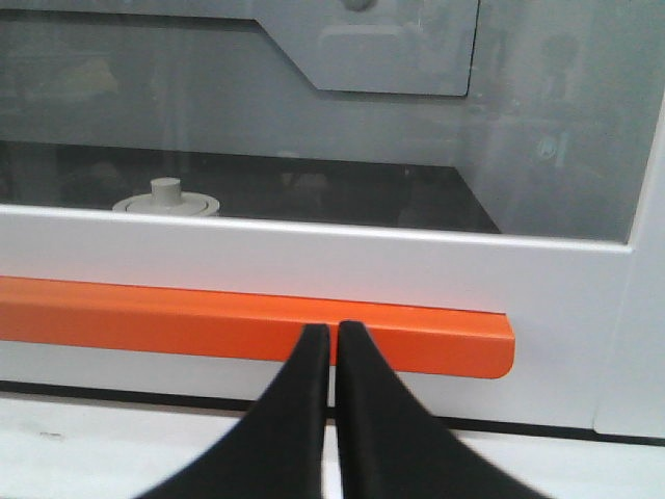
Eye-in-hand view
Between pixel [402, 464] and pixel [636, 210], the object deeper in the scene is pixel [636, 210].
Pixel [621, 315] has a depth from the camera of 26.6 cm.
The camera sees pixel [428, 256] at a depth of 26.8 cm.
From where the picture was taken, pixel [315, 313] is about 26.9 cm away.
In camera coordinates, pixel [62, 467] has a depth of 25.7 cm.
